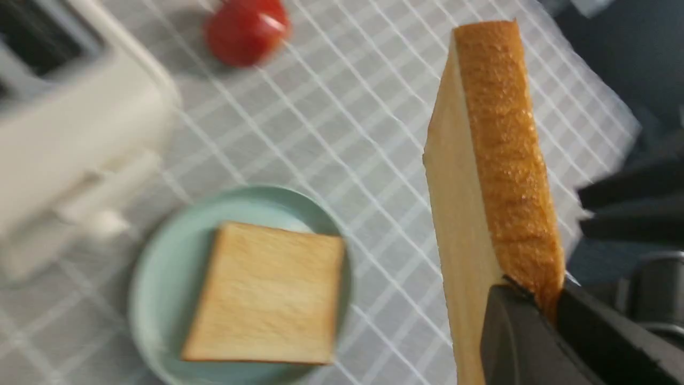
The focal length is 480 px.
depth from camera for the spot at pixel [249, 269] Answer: Its depth is about 40.7 centimetres.
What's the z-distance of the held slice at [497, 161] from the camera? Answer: Close to 11.5 centimetres.
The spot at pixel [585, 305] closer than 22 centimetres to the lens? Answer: yes
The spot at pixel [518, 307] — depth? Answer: That's 10.2 centimetres.
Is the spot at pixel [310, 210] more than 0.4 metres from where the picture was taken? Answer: yes
